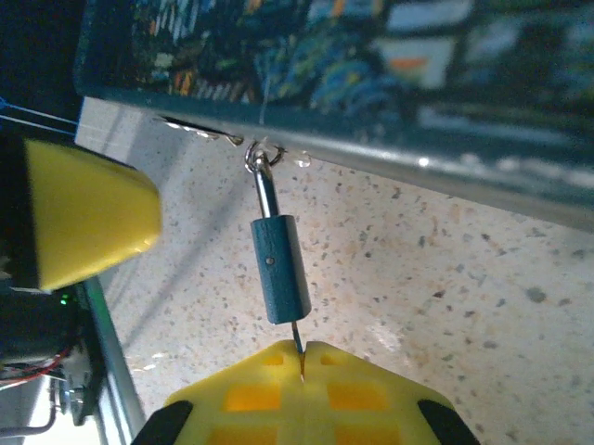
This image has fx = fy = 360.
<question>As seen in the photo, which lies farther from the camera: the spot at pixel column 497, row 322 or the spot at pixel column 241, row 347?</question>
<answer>spot at pixel column 241, row 347</answer>
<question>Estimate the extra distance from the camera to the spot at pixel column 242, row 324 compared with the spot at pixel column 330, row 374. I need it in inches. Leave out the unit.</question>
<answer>3.5</answer>
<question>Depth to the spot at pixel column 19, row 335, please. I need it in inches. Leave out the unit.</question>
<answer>12.3</answer>
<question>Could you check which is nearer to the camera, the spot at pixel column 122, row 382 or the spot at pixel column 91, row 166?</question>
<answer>spot at pixel column 91, row 166</answer>
